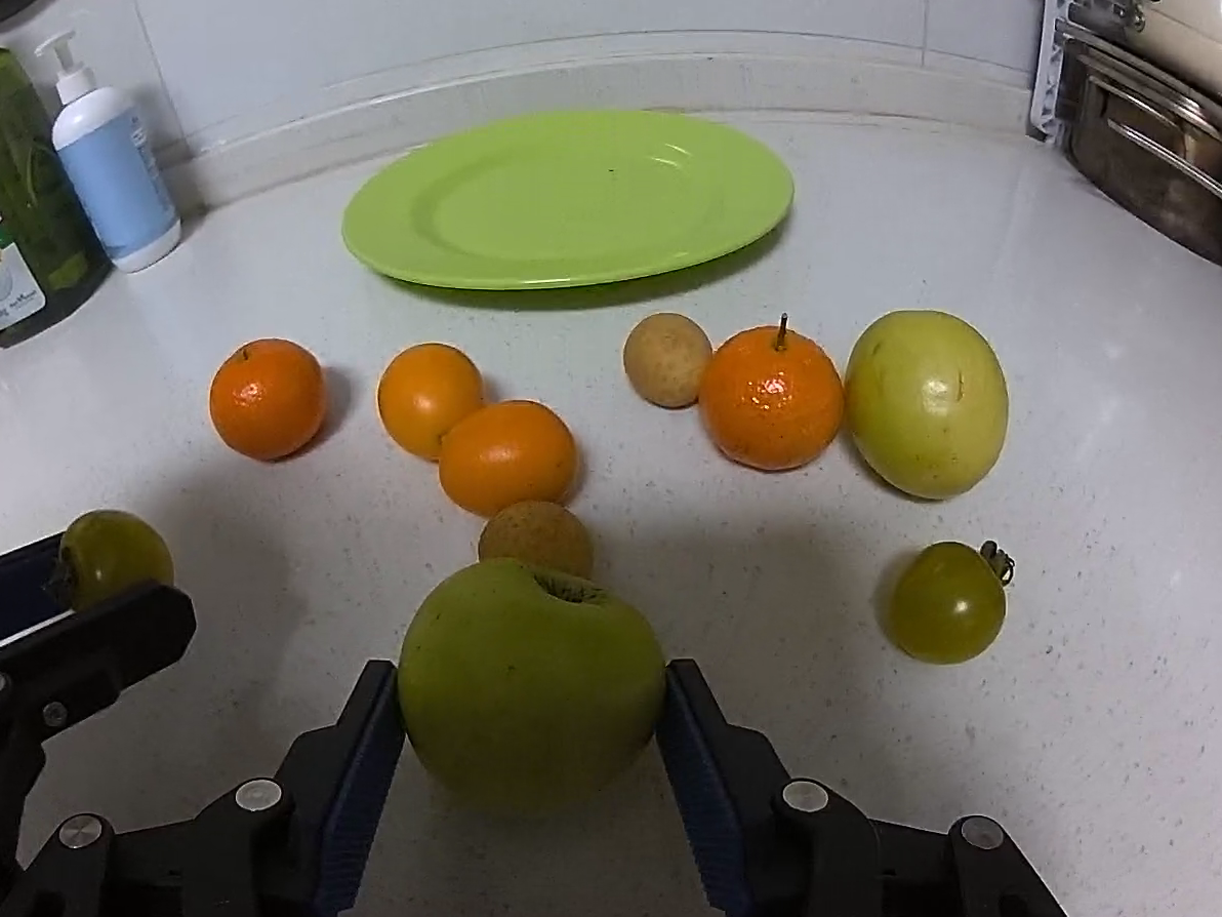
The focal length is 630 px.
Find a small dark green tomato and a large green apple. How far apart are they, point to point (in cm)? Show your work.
Small dark green tomato: pixel (944, 615), depth ≈ 11.6 cm
Large green apple: pixel (529, 680), depth ≈ 9.7 cm
Offset across the image ≈ 9.1 cm
Depth offset = 11.6 - 9.7 = 1.9 cm
Distance = √(offset across the image² + depth offset²) = √(9.1² + 1.9²) = 9.3 cm
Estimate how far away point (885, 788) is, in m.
0.113
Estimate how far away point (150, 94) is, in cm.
33.5
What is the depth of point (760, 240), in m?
0.255
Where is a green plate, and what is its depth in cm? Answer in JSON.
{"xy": [609, 194], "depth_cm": 29.1}
